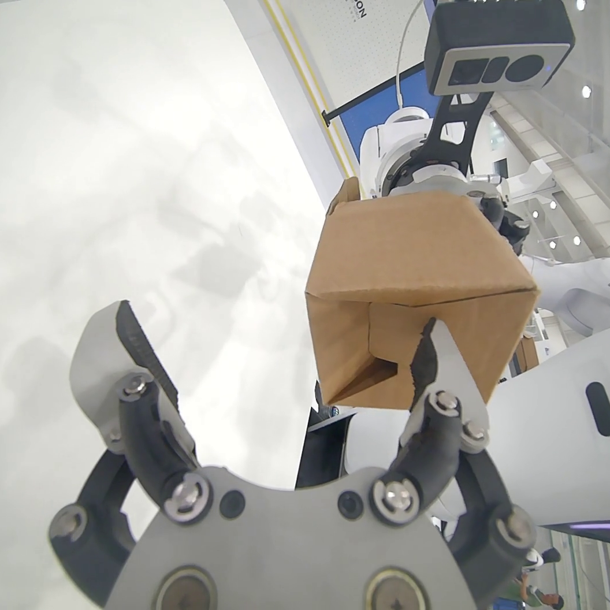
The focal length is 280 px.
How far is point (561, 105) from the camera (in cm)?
426.9
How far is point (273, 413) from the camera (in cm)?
40.4
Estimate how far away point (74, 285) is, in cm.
21.2
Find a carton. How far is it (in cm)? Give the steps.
Position in the image: (405, 299)
Edge pixels: (307, 303), (536, 297)
Span in pixels = sqrt((536 - 307)^2 + (303 - 297)^2) = 229 px
Physical span ≈ 8.0 cm
Depth = focal length * physical span / span in pixels = 280 * 8.0 / 229 = 9.8 cm
